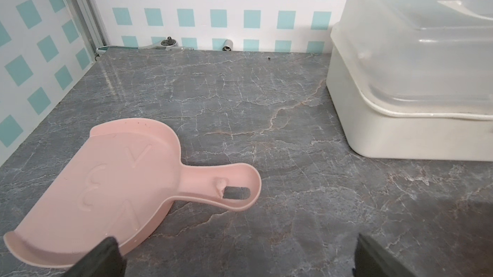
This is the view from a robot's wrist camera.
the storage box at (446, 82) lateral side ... Right
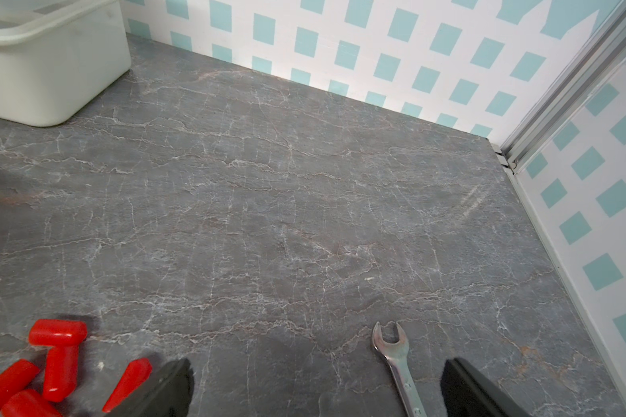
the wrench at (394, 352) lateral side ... Right
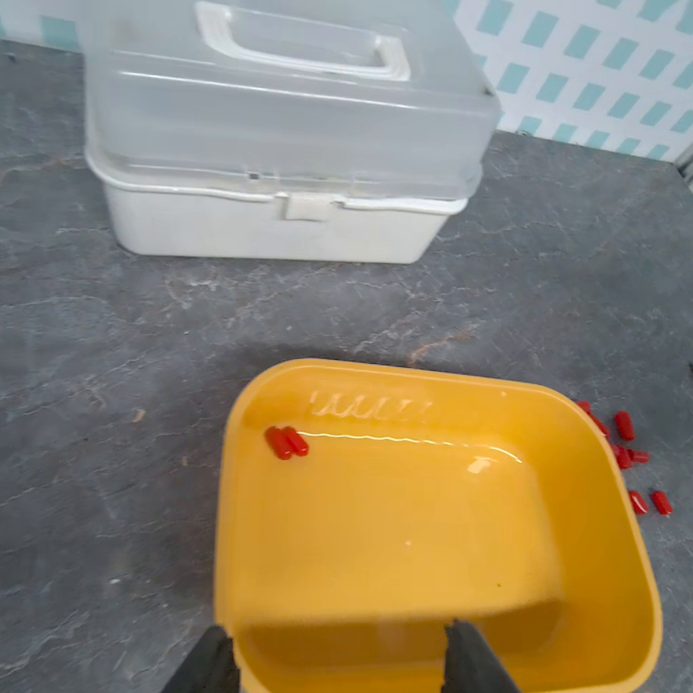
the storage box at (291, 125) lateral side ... Left
